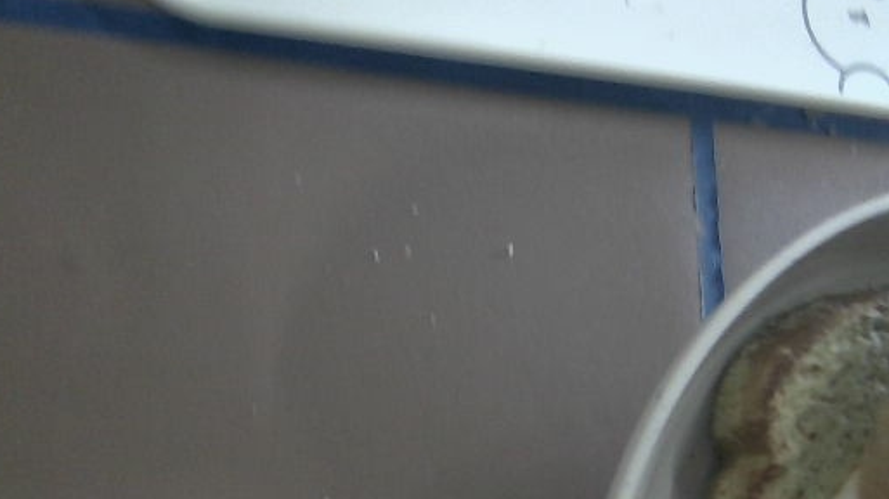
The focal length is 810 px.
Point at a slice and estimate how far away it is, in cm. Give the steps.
Pixel: (798, 397)
Opposite edges: (716, 441), (837, 487)
Span in the image = √((837 − 716)² + (487 − 441)²) = 129 px
Physical span ≈ 2.7 cm
Depth = focal length × physical span ÷ span in the image = 810 × 2.7 ÷ 129 = 17.0 cm
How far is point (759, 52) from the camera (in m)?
0.31
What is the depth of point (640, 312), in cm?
27.6
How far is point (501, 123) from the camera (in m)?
0.27
